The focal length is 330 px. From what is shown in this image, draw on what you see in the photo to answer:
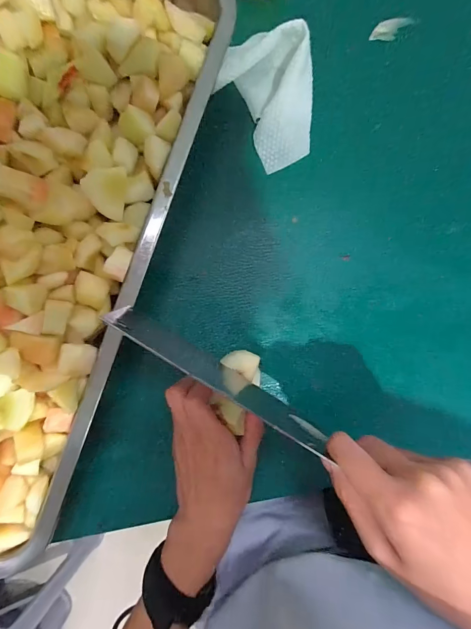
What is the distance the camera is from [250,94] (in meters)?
0.29

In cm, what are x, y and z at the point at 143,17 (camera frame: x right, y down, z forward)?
(-7.0, -22.8, 25.1)

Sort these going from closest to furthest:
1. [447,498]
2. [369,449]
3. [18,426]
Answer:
[447,498] < [369,449] < [18,426]

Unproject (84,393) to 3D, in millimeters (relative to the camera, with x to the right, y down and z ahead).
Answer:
(-116, 61, 250)

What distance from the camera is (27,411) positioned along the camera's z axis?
0.773 feet

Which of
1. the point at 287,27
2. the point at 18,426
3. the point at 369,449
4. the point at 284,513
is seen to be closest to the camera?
the point at 369,449

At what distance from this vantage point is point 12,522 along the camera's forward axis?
247mm

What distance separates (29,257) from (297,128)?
0.24 m

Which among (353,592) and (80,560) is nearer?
(353,592)

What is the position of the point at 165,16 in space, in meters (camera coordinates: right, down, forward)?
(-0.055, -0.233, 0.254)

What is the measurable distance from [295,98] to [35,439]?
1.125 ft

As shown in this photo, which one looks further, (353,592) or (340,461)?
(353,592)

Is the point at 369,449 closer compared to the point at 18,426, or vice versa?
the point at 369,449

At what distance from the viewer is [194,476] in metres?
0.26

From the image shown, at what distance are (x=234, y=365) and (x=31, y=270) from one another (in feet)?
0.54

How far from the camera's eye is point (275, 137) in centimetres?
28.5

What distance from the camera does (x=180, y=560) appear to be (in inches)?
10.22

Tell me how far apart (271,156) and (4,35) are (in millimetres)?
210

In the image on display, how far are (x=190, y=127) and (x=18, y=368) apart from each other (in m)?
0.21

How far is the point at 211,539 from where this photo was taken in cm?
26.1

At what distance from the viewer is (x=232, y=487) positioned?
25.6 cm

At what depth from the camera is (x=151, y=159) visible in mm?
248

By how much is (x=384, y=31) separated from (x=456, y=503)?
38.2cm
